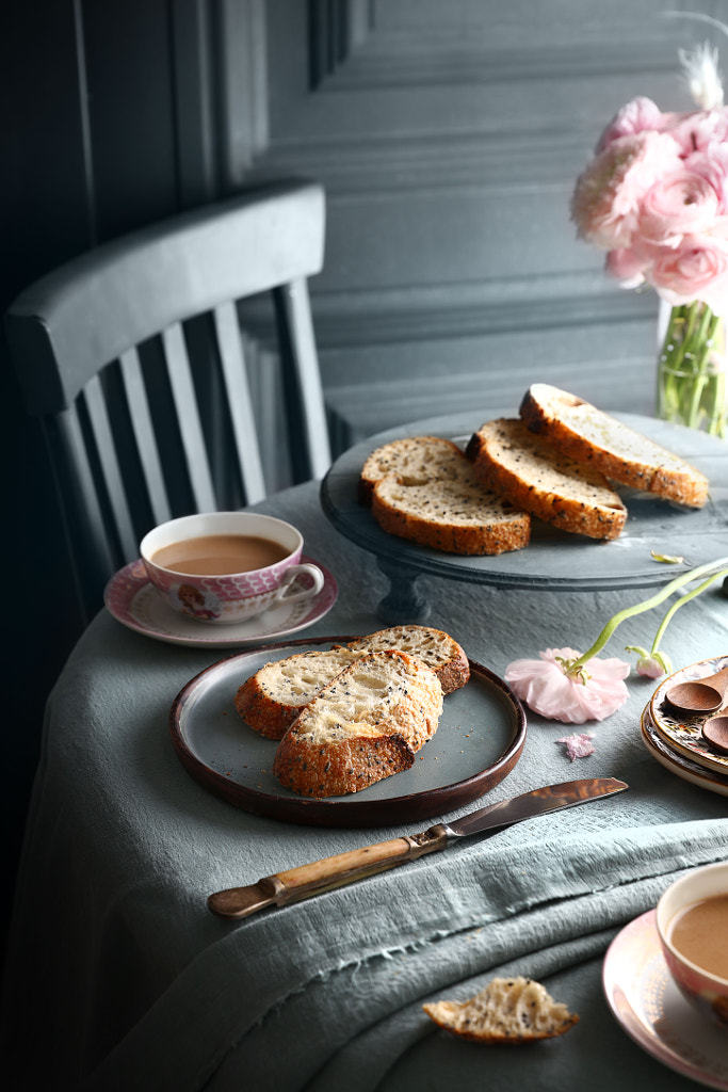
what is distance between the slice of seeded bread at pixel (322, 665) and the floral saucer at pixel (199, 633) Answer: approx. 105 mm
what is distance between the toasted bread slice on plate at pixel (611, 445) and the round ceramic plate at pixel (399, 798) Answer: approx. 388 mm
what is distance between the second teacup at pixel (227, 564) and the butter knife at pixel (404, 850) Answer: approx. 286 mm
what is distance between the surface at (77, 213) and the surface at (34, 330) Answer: approx. 335 mm
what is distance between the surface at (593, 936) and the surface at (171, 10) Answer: approx. 972 mm
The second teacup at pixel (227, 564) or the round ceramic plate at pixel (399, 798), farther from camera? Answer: the second teacup
